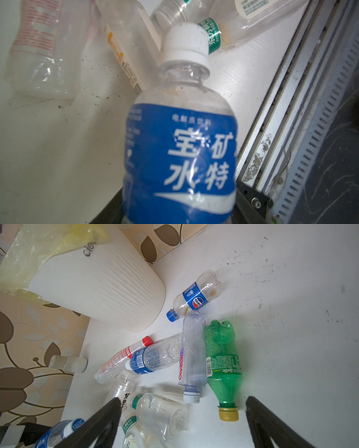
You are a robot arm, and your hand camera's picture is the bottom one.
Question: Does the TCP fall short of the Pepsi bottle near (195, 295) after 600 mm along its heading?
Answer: no

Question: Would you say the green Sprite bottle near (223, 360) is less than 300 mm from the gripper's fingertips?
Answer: yes

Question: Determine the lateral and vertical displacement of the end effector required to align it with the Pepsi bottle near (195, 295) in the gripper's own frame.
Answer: right by 32 mm and up by 28 mm

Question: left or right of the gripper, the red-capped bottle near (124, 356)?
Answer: left

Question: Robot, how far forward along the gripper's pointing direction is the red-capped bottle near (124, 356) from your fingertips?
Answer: 243 mm

